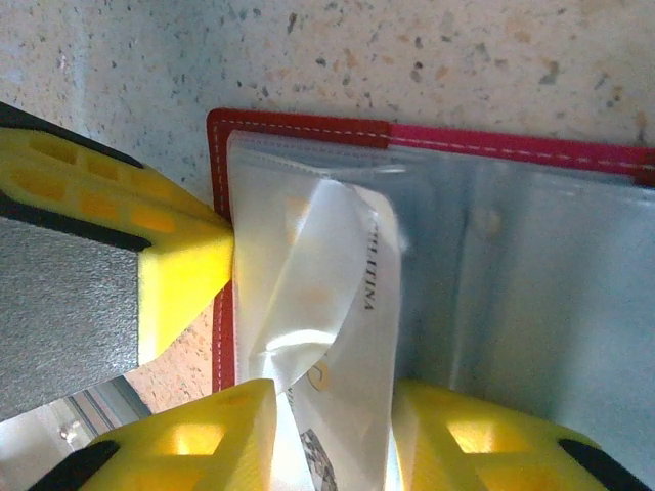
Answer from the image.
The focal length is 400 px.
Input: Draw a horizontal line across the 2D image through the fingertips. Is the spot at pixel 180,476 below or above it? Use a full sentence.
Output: In the 2D image, the spot at pixel 180,476 is below the fingertips.
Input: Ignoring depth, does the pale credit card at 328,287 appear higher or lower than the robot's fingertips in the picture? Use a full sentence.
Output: The pale credit card at 328,287 is higher in the picture.
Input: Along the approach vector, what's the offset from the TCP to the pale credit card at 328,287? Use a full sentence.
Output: In the pointing direction, the distance still to close between the jaws and the pale credit card at 328,287 is 0.012 m.
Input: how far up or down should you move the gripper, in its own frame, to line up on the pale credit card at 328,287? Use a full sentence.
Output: The gripper's vertical error to the pale credit card at 328,287, expressed in its own frame, is 0.023 m up.
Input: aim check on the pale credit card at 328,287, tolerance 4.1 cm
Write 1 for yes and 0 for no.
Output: 1
